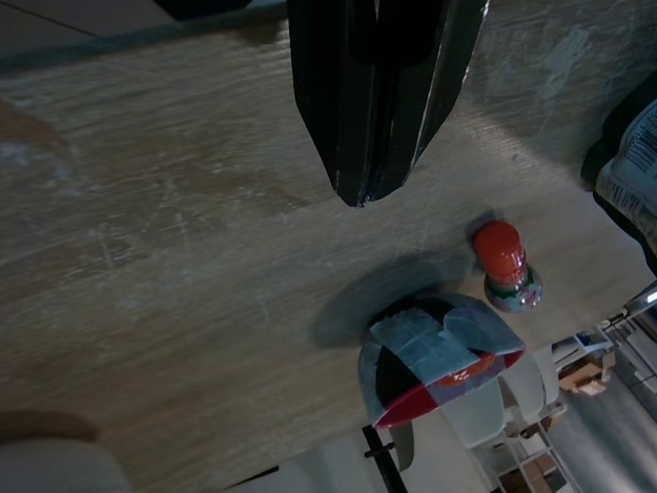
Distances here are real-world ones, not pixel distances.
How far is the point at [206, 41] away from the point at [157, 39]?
1.2 cm

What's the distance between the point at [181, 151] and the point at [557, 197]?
24.0 cm

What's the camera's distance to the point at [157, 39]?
10.5 cm

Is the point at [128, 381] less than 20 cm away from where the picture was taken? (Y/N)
N

